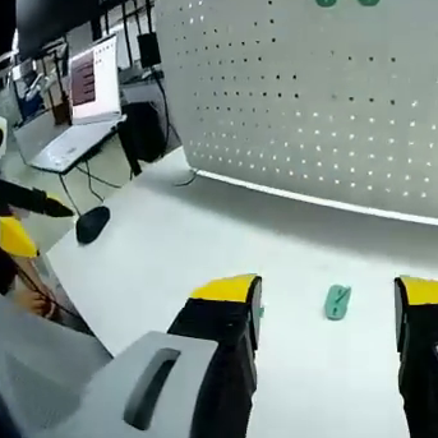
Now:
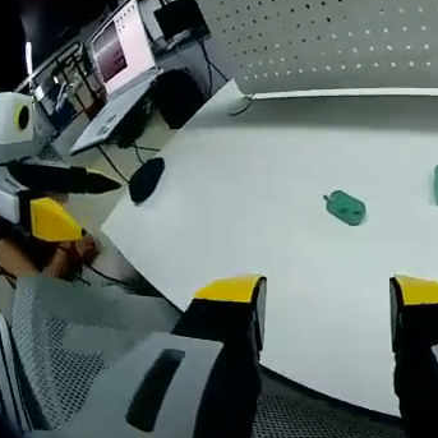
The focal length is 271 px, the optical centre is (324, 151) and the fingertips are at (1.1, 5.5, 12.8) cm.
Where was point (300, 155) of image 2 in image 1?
[224, 246]
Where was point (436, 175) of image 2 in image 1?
[329, 293]
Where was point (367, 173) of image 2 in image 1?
[283, 278]
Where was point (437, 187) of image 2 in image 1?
[328, 304]
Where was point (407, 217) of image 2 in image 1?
[309, 324]
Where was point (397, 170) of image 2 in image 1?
[302, 281]
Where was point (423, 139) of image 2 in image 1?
[340, 257]
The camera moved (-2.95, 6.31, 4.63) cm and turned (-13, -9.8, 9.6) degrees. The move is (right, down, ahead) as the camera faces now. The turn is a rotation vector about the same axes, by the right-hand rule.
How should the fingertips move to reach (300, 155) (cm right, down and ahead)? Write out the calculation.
Match in image 1: (224, 246)
Lens distortion: too large to triangulate
Depth ≈ 35.0 cm
Right of the camera = (x − centre x) × depth / focal length = (300 − 324) × 35.0 / 271 = -3.1 cm
Down from the camera = (y − centre y) × depth / focal length = (155 − 151) × 35.0 / 271 = 0.5 cm
From the fingertips = (right, down, depth) − fingertips = (-3.1, 0.5, 35.0) − (1.1, 5.5, 12.8) = (-4.2, -5.0, 22.2) cm
Would closing now pinch that exact spot? no
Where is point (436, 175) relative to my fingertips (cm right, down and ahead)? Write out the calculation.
Match in image 1: (329, 293)
Lens distortion: too large to triangulate
Depth ≈ 24.7 cm
Right of the camera ≈ 10.9 cm
Down from the camera ≈ 2.3 cm
From the fingertips = (right, down, depth) − fingertips = (10.9, 2.3, 24.7) − (1.1, 5.5, 12.8) = (9.8, -3.2, 11.9) cm
Would closing now pinch that exact spot? no
